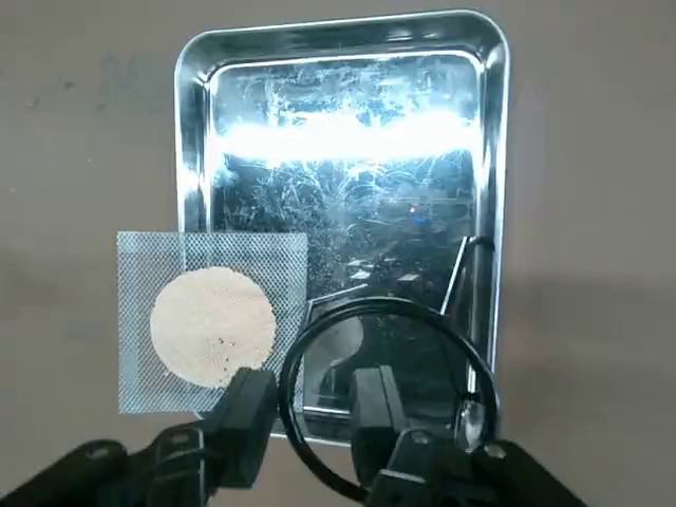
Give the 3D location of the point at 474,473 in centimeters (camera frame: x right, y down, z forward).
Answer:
(2.9, 4.7, 8.9)

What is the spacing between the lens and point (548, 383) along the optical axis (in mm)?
254

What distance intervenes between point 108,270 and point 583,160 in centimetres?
33.6

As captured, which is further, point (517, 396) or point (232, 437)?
point (517, 396)

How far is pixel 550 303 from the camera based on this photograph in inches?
9.79

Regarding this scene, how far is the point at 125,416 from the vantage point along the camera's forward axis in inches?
12.78

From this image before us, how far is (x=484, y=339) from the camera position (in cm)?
25.2

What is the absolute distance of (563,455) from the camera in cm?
25.7

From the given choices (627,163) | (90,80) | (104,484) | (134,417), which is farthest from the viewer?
(134,417)

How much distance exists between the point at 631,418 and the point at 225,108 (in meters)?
0.33

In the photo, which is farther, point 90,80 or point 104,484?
point 90,80

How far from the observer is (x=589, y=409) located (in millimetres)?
250

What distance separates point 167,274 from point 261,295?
63 mm

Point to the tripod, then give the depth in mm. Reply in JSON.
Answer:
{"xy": [454, 277], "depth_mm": 258}

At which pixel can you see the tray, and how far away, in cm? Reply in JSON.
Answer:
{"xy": [339, 41], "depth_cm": 24.9}

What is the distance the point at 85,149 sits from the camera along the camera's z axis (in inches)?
12.01

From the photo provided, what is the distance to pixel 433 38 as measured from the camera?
9.46 inches

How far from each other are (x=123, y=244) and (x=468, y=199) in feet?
0.73

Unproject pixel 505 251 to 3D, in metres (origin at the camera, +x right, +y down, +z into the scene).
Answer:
(0.101, -0.004, 0.250)
